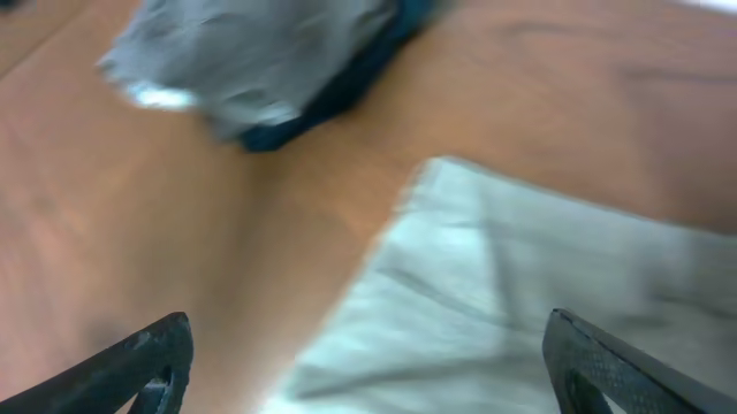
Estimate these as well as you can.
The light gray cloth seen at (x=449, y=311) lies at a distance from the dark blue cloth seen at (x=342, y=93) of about 0.227 m.
